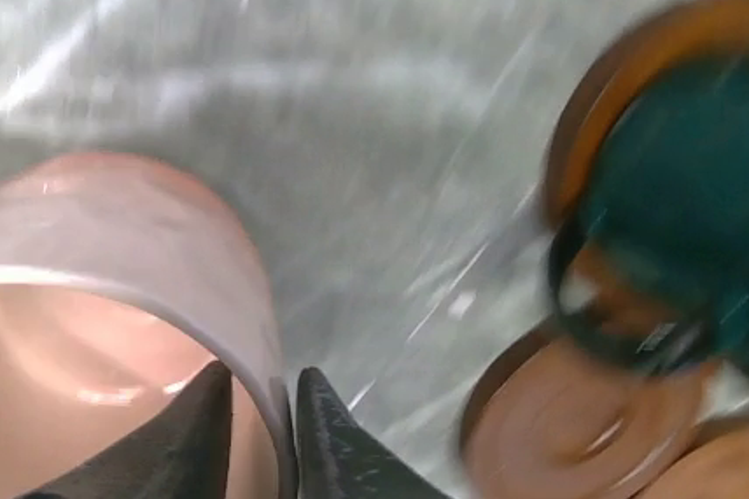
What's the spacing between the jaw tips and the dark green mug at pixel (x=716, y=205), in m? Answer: 0.117 m
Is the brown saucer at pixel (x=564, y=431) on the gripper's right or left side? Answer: right
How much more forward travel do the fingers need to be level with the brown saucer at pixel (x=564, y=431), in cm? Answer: 5.4 cm
